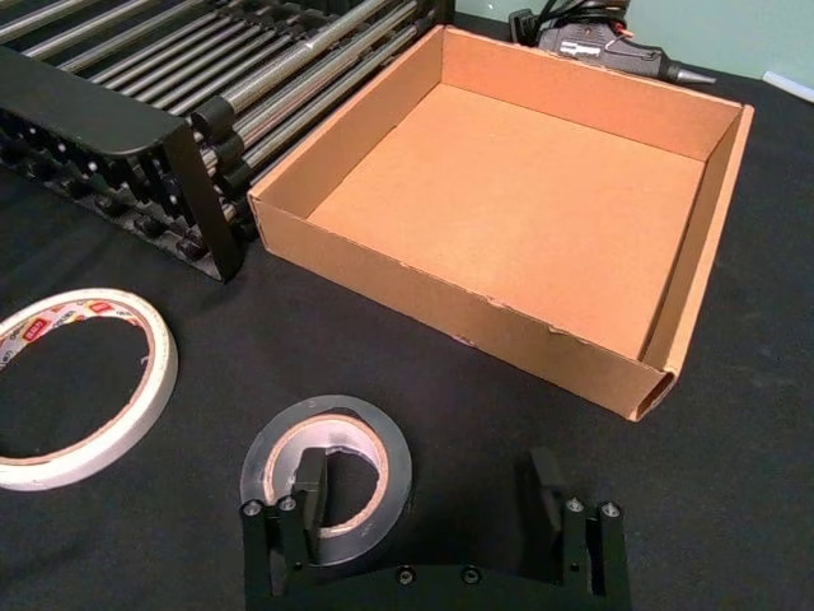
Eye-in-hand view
<question>Of the silver tape at (396, 476) and the white tape at (76, 381), which has the smaller depth?</question>
<answer>The silver tape.</answer>
<question>How wide is the brown box, so I know how far to open the claw (millimetres)? A rough figure will do. Write numbers in words.</question>
<answer>Two hundred three millimetres.</answer>
<question>In this picture, how far from the camera is the brown box (millimetres)? A rough figure will do. Write numbers in words.</question>
<answer>Two hundred twenty-seven millimetres.</answer>
